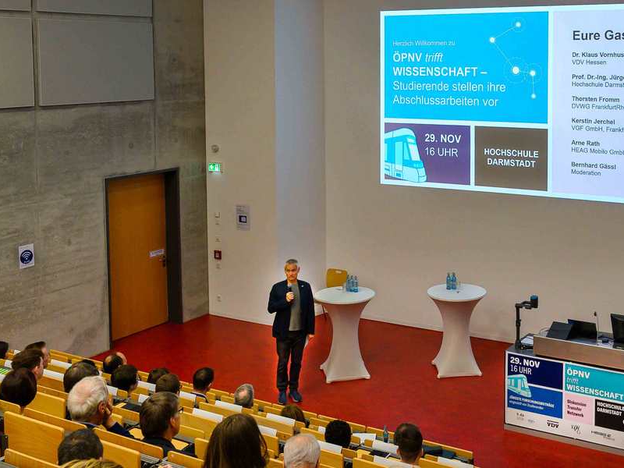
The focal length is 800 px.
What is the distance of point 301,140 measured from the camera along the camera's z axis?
10995mm

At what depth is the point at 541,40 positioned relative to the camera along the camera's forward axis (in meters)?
9.51

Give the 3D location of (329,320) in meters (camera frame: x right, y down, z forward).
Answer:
(0.24, 1.21, 11.20)

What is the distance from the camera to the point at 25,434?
4.22m

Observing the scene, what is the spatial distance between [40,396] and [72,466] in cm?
235

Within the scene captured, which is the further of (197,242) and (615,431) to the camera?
(197,242)

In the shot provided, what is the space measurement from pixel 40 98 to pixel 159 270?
3138mm

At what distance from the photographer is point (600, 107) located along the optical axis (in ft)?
30.3

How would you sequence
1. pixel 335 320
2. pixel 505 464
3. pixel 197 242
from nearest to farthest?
pixel 505 464, pixel 335 320, pixel 197 242

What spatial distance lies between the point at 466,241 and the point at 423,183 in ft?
3.05

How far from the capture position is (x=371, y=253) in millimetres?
11232

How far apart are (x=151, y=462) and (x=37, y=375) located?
150cm

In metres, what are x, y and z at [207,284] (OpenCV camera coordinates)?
(-1.52, 0.73, 11.56)

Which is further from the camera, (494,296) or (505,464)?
(494,296)

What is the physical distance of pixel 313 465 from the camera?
3.58m

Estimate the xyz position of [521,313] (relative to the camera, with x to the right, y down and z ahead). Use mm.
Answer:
(2637, 999, 10297)

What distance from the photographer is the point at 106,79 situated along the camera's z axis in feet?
31.2

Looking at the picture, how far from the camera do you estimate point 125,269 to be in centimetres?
1040

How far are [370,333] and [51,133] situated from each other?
4838 millimetres

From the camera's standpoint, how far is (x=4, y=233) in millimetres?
8454

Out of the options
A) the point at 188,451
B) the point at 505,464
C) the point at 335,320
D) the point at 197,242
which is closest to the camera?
the point at 188,451

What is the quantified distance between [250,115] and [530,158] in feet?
12.0
